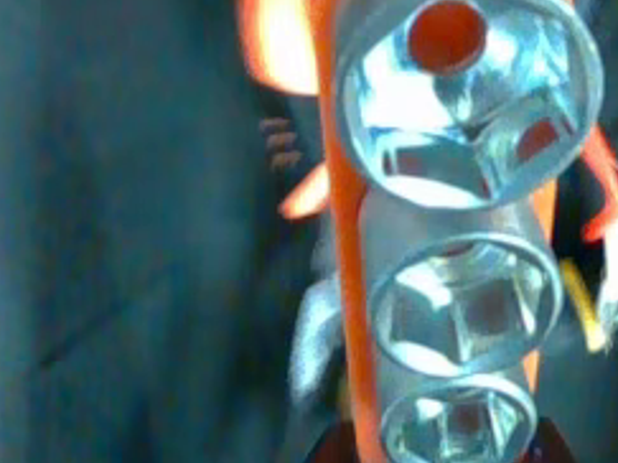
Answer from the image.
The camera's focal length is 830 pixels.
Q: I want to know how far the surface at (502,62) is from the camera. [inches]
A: 2.6in
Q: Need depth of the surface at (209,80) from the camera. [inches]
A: 8.3in
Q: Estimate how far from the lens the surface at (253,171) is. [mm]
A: 222mm
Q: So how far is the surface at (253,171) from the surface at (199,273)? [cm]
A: 3.1cm
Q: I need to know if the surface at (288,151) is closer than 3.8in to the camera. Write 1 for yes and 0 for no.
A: 0
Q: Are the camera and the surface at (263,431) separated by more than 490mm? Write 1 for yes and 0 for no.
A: 0
